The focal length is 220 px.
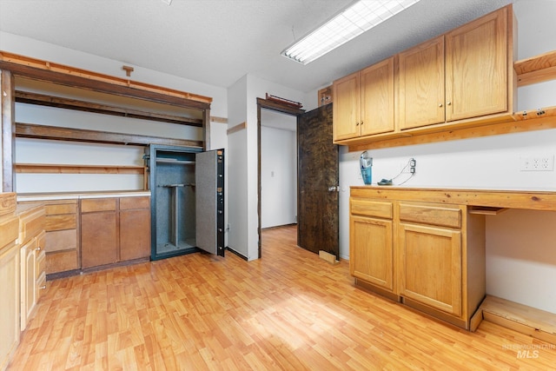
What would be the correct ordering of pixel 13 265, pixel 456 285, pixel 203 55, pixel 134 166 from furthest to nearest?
pixel 134 166, pixel 203 55, pixel 456 285, pixel 13 265

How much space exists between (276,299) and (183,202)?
2431 millimetres

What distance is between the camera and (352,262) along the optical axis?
2.37 meters

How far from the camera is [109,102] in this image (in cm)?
316

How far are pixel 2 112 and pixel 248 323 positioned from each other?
10.3 ft

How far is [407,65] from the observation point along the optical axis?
2166 millimetres

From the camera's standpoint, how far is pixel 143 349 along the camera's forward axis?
1485 mm

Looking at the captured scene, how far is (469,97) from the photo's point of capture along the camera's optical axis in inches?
71.4

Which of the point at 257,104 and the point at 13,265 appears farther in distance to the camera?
the point at 257,104

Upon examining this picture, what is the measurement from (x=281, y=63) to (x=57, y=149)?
10.1ft

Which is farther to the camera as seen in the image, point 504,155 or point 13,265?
point 504,155

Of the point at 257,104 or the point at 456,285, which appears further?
the point at 257,104

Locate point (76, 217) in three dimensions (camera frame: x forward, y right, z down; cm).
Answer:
(258, -234, 37)

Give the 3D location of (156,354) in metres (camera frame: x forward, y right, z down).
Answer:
(1.44, -0.78, 1.10)

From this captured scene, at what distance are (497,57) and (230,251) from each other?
143 inches

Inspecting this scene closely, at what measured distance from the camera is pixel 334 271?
109 inches

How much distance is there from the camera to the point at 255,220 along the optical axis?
10.8 ft

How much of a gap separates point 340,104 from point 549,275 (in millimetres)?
2414

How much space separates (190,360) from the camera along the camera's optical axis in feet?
4.59

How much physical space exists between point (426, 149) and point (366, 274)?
1.45 m

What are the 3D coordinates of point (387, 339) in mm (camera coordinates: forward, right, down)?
(1576, 778, 1089)

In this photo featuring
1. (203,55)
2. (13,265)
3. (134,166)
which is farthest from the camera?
(134,166)

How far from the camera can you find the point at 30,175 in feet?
8.77
